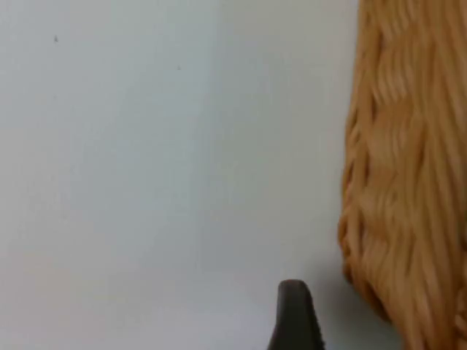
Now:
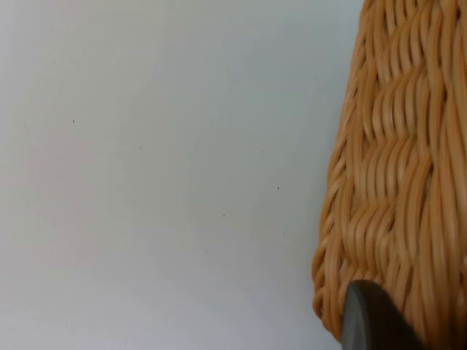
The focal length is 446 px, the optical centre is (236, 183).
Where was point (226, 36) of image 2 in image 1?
out of view
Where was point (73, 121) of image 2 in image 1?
[60, 41]
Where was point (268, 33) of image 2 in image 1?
out of view
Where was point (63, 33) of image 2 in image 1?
out of view
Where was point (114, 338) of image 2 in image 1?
out of view
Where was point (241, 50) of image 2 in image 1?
out of view
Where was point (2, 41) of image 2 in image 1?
out of view
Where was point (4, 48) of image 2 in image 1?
out of view
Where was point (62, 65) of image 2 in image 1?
out of view
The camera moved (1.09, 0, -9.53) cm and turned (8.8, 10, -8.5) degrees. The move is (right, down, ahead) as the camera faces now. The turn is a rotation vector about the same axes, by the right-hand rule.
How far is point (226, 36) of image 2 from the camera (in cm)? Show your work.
In image 1: out of view, so can't triangulate
Estimated depth ≈ 27.3 cm
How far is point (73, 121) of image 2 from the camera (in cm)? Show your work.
In image 1: (60, 41)
Lens distortion: small
Without the rotation = (60, 41) rotated by (-8.8, -10, 8.5) degrees = (-8, 74)
Disparity in x = -8 - 73 = -81 px
Pixels from centre = -8 - 236 = -244 px
Depth = (focal length · move right - pixels from centre · move ahead) / disparity = (446 · 1.09 - (-244) · (-9.53)) / (-81) = (486.14 - 2325.32) / (-81) = -1839.18 / (-81) = 22.7 cm
